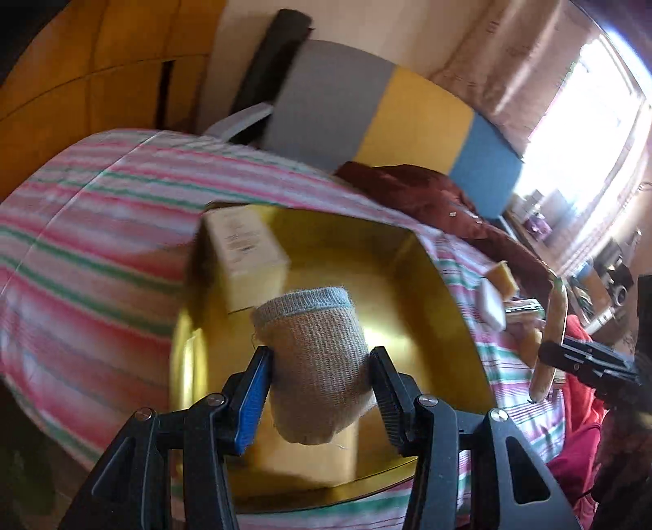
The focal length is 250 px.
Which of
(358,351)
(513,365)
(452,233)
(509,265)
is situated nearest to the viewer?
(358,351)

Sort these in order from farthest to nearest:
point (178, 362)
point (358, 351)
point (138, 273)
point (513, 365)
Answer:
point (513, 365) > point (138, 273) > point (178, 362) > point (358, 351)

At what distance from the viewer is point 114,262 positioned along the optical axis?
207 mm

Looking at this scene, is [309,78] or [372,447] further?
[309,78]

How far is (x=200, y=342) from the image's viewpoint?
196mm

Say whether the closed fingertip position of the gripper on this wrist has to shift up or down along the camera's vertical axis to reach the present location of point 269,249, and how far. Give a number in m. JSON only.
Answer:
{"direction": "up", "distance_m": 0.066}

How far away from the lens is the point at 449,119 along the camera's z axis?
0.745 meters

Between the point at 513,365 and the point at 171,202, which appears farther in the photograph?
the point at 513,365

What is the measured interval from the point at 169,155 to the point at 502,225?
1.289 m

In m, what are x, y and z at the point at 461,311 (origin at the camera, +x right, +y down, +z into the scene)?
(0.161, 0.030, 0.252)

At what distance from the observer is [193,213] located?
290mm

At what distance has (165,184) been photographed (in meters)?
0.308

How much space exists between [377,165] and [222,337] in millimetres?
917

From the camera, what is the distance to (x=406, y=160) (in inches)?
34.21

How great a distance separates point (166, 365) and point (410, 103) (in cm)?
106.2

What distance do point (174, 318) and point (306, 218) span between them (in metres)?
0.183

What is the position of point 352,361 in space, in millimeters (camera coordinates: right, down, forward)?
(15, 35, 110)

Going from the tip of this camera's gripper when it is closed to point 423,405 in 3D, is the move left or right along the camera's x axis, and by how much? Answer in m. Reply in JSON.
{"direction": "right", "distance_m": 0.035}

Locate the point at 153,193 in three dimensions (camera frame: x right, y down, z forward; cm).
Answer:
(-24.2, -13.4, 28.9)

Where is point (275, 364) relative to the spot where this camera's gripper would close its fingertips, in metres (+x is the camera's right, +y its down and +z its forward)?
(-0.021, 0.003, -0.017)

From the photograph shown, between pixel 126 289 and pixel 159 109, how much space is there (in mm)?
1018

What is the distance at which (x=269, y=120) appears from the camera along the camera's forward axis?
0.823 m

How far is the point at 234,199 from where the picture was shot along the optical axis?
332mm

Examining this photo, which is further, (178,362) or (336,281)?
(336,281)

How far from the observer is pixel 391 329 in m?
0.280

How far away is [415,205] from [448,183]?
22.7 cm

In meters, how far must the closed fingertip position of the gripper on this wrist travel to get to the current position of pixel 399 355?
0.162
